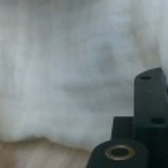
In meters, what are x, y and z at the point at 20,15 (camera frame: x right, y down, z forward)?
(-0.021, -0.024, 0.130)

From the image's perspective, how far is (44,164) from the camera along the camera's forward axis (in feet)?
0.392

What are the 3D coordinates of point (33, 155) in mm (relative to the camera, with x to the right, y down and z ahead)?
(-16, 24, 121)

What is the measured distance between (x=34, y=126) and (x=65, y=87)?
16 millimetres

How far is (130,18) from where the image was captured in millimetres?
115

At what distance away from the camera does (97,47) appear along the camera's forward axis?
0.117m

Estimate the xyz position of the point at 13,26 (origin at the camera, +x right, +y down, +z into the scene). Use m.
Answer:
(-0.023, -0.020, 0.129)

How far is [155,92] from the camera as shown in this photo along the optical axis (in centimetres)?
9.1

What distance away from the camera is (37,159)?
0.120 meters

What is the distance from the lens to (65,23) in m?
0.125

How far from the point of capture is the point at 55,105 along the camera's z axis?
11.5cm

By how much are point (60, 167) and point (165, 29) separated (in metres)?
0.055

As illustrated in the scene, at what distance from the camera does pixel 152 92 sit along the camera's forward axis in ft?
0.300

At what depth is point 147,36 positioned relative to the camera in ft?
0.362
